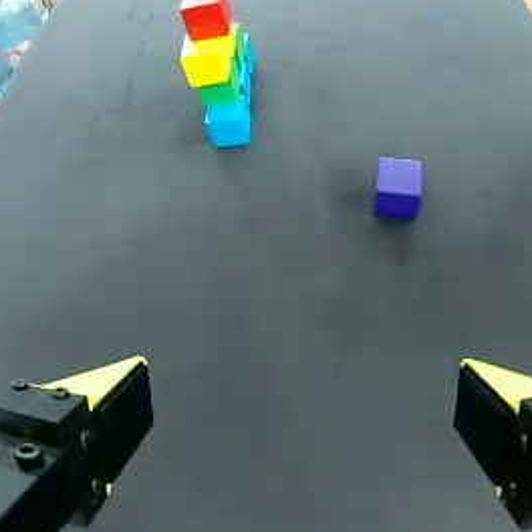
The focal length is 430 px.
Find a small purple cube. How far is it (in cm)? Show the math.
Pixel: (400, 176)
Edge pixels: (397, 216), (401, 160)
Size in the image = √((401 − 397)² + (216 − 160)²) = 56 px
Physical size ≈ 3.9 cm
Depth = focal length × physical size / size in the image = 430 × 3.9 / 56 = 29.9 cm
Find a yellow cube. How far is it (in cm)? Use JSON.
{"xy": [208, 59], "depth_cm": 28.3}
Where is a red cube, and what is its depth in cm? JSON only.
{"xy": [204, 9], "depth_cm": 26.6}
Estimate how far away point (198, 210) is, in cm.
31.9
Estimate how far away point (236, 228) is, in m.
0.307
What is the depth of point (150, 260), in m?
0.300
